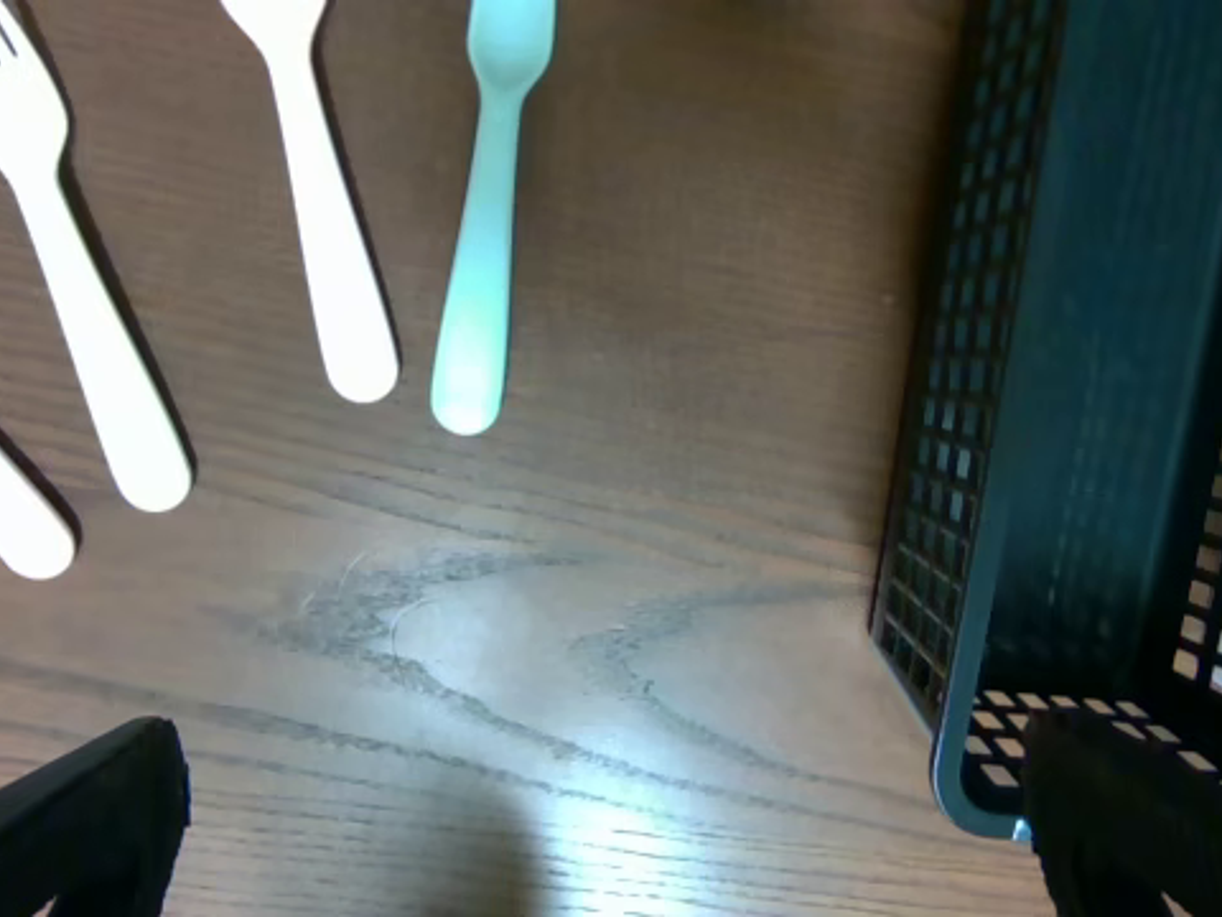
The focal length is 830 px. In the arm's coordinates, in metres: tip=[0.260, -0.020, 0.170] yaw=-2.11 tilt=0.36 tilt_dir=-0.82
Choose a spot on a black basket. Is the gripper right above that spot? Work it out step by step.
Black basket: at (1159, 564)
Spot straight below the gripper: (570, 501)
Gap right in the picture ≈ 0.209 m
Gap up in the picture ≈ -0.023 m
Picture right, in the arm's axes = (cos(yaw), sin(yaw)) = (cos(-2.11), sin(-2.11)) = (-0.513, -0.858)
Picture up, in the arm's axes = (-sin(yaw), cos(yaw)) = (0.858, -0.513)
Move = gap right * picture right + gap up * picture up = 0.209 * (-0.513, -0.858) + (-0.023) * (0.858, -0.513) = (-0.127, -0.168) m
Target = tip + move = (0.260, -0.020) + (-0.127, -0.168) = (0.133, -0.188) m
Length of the move = sqrt((-0.127)^2 + (-0.168)^2) = 0.211 m
Lined up (within 0.02 m)? 0.211 >= 0.02, so no
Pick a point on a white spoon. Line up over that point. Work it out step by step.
White spoon: at (26, 533)
Spot straight below the gripper: (570, 501)
Gap right in the picture ≈ -0.173 m
Gap up in the picture ≈ -0.009 m
Picture right, in the arm's axes = (cos(yaw), sin(yaw)) = (cos(-2.11), sin(-2.11)) = (-0.513, -0.858)
Picture up, in the arm's axes = (-sin(yaw), cos(yaw)) = (0.858, -0.513)
Move = gap right * picture right + gap up * picture up = -0.173 * (-0.513, -0.858) + (-0.009) * (0.858, -0.513) = (0.081, 0.153) m
Target = tip + move = (0.260, -0.020) + (0.081, 0.153) = (0.341, 0.133) m
Length of the move = sqrt(0.081^2 + 0.153^2) = 0.173 m
Lined up already (within 0.02 m)? 0.173 >= 0.02, so no
